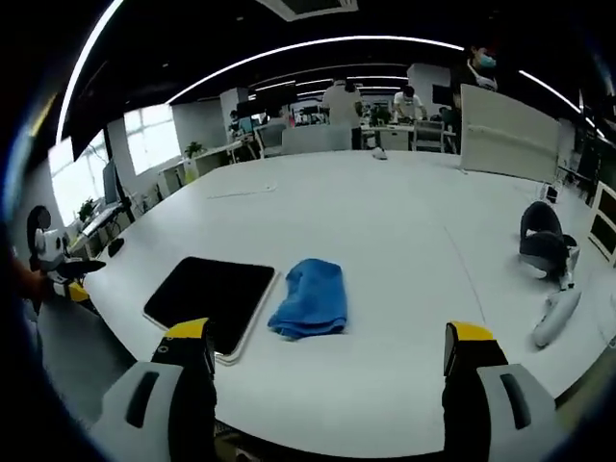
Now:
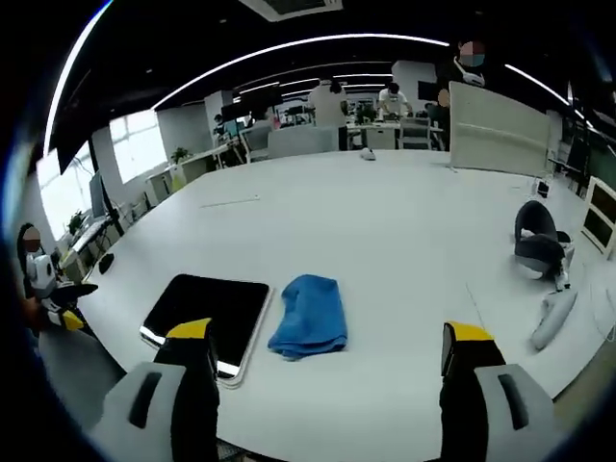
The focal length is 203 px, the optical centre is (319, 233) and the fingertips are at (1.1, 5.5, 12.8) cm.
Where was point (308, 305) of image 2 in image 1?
[311, 287]
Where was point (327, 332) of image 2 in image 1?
[328, 314]
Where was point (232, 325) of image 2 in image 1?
[234, 306]
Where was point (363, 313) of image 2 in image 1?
[365, 298]
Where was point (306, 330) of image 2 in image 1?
[307, 310]
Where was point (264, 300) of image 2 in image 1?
[268, 282]
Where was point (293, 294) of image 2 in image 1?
[296, 276]
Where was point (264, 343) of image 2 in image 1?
[264, 322]
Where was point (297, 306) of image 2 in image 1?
[300, 288]
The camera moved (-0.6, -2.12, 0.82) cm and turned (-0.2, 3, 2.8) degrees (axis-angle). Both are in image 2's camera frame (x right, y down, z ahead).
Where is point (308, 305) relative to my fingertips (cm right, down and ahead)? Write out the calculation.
Match in image 1: (311, 287)
Lens distortion: too large to triangulate
Estimated depth ≈ 23.0 cm
Right of the camera ≈ -1.3 cm
Down from the camera ≈ 8.6 cm
From the fingertips = (right, down, depth) - fingertips = (-1.3, 8.6, 23.0) - (1.1, 5.5, 12.8) = (-2.4, 3.1, 10.2) cm
Would closing now pinch that exact spot? no
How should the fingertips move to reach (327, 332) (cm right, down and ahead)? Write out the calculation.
Match in image 1: (328, 314)
Lens distortion: too large to triangulate
Estimated depth ≈ 20.7 cm
Right of the camera ≈ 0.9 cm
Down from the camera ≈ 11.1 cm
From the fingertips = (right, down, depth) - fingertips = (0.9, 11.1, 20.7) - (1.1, 5.5, 12.8) = (-0.2, 5.6, 7.9) cm
Would closing now pinch that exact spot? no
